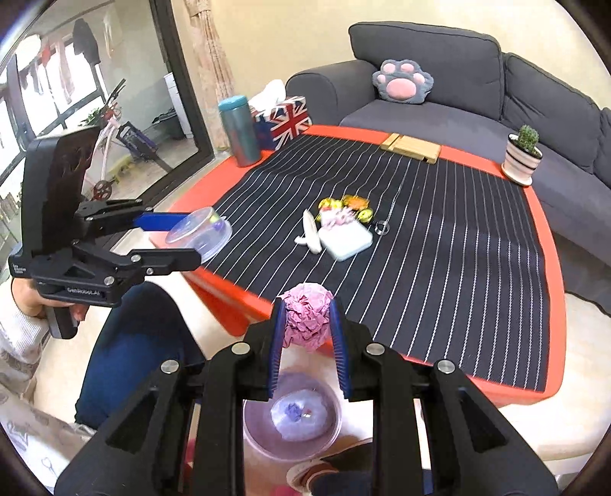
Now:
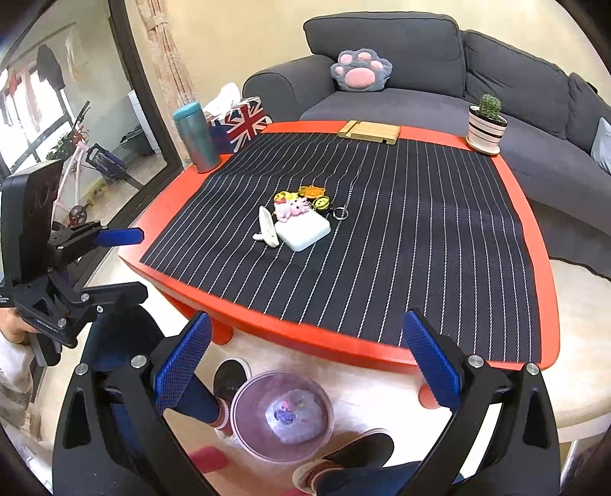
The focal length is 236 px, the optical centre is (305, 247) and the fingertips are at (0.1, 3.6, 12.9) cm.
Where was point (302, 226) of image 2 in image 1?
[345, 236]
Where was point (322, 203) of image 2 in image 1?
[366, 216]
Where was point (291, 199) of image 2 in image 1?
[336, 208]
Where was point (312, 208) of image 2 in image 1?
[356, 219]
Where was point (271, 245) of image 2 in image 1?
[313, 251]
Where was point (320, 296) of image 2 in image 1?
[358, 308]
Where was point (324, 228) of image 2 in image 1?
[367, 241]
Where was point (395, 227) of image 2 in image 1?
[431, 248]
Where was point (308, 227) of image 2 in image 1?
[351, 238]
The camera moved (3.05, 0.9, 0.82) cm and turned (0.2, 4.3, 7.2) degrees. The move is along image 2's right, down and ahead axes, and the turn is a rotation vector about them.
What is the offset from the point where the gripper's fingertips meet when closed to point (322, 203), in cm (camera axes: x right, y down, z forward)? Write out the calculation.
In image 1: (366, 216)
Lens distortion: too large to triangulate
Depth ~ 31.9 cm
Right of the camera = (x - centre x) * depth / focal length = (322 - 305) * 31.9 / 236 = 2.3 cm
Down from the camera = (y - centre y) * depth / focal length = (203 - 247) * 31.9 / 236 = -5.9 cm
Offset = (right, down, depth) - fingertips = (2.3, -5.9, 31.9) - (0.1, 3.6, 12.9) = (2.2, -9.5, 19.0) cm
Between the fingers? no
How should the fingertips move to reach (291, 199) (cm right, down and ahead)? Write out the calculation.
In image 1: (336, 208)
Lens distortion: small
Without the rotation = (336, 208) rotated by (-0.2, -4.3, -7.2) degrees = (313, 207)
Shift in x = 313 - 291 = 22 px
Pixels from centre = 313 - 305 = 8 px
Depth = (focal length * move right - pixels from centre * move ahead) / shift = (236 * 3.05 - 8 * 0.82) / 22 = (719.8 - 6.56) / 22 = 713.24 / 22 = 32.4 cm
Right of the camera = (x - centre x) * depth / focal length = (291 - 305) * 32.4 / 236 = -1.9 cm
Down from the camera = (y - centre y) * depth / focal length = (199 - 247) * 32.4 / 236 = -6.6 cm
Offset = (right, down, depth) - fingertips = (-1.9, -6.6, 32.4) - (0.1, 3.6, 12.9) = (-2.0, -10.2, 19.5) cm
Between the fingers? no
